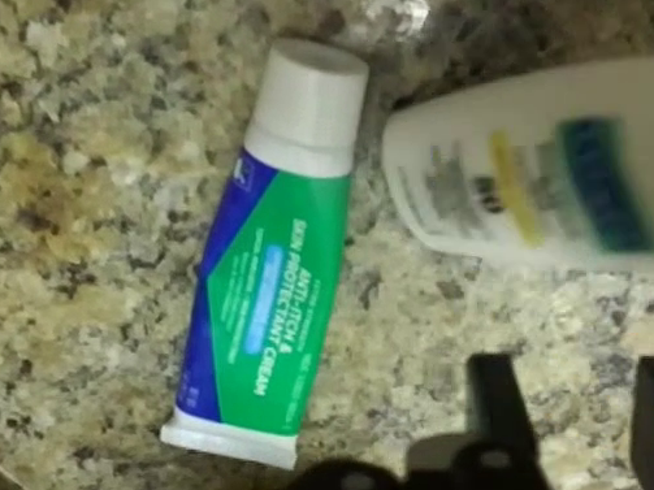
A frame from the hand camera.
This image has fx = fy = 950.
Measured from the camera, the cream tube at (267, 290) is 24.4 cm away.
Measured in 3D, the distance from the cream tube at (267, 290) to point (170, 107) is 5.2 cm.
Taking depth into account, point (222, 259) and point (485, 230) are 7.2 cm apart.
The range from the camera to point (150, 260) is 26.1 cm.
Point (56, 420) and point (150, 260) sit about 6.1 cm from each other.
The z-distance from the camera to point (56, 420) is 28.4 cm.
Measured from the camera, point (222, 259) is 24.4 cm away.
